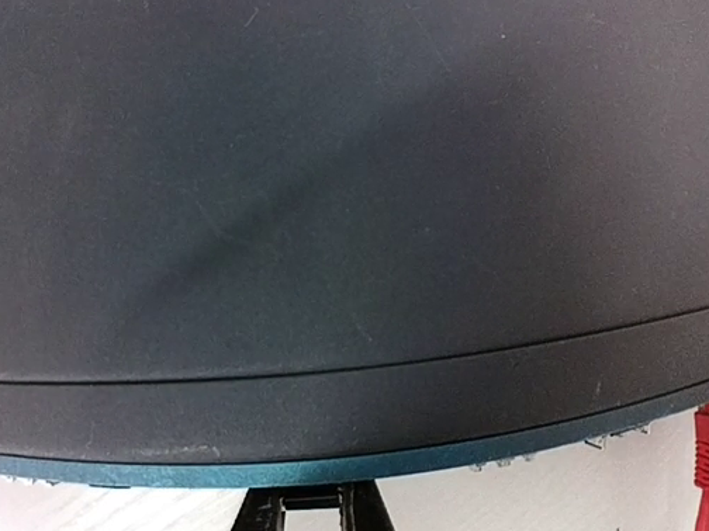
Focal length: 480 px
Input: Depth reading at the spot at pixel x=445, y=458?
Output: I'd estimate 8.2 cm.
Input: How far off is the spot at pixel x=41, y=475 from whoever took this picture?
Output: Maybe 7.8 cm.
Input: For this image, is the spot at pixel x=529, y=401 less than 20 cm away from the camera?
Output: Yep
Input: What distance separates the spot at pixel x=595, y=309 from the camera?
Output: Close to 8.6 cm.
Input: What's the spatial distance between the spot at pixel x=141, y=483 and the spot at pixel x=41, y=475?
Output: It comes to 2.3 cm.
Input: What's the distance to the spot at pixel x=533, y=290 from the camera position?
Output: Its depth is about 8.6 cm.
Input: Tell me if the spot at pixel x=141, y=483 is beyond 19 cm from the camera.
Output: Nope
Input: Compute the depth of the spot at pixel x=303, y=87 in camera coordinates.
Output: 9.0 cm, roughly.
